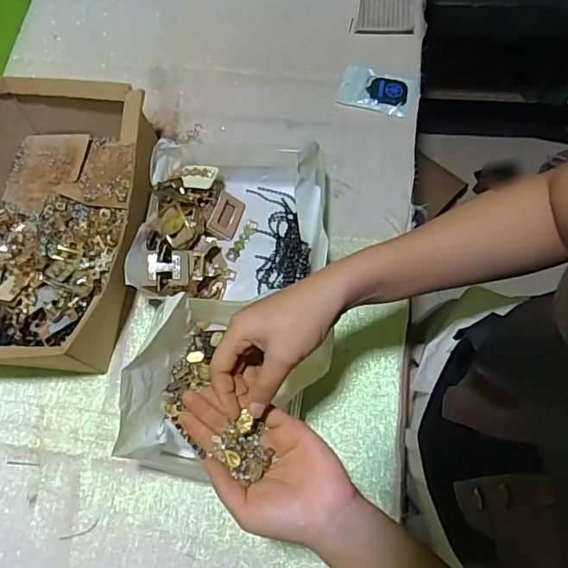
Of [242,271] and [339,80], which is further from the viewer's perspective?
[339,80]

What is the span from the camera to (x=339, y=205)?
62.8cm

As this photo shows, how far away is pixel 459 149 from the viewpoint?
4.590ft

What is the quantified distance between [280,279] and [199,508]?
0.256 m

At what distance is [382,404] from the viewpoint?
0.551 m

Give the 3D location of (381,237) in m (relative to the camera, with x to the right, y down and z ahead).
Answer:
(0.117, -0.057, 0.613)

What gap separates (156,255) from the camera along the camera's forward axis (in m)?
0.536

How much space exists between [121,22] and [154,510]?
2.154ft

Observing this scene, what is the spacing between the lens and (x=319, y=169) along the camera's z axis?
56.8 cm

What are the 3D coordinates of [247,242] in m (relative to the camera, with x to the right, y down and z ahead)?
(-0.046, -0.051, 0.614)

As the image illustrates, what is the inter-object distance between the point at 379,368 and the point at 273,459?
204 millimetres

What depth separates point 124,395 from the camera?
475mm

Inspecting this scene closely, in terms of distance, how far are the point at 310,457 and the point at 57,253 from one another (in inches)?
14.61

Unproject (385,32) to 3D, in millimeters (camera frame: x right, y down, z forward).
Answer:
(141, -353, 698)

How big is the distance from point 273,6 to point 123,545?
0.715m

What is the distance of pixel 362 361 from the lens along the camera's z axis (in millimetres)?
567

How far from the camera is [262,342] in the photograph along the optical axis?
370mm

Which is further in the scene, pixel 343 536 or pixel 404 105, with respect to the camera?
pixel 404 105

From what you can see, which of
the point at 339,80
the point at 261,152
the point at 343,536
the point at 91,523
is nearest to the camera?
the point at 343,536

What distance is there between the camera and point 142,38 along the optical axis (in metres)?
0.710

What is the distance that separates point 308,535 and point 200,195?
377 mm

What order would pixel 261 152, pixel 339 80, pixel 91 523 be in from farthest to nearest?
pixel 339 80 > pixel 261 152 > pixel 91 523
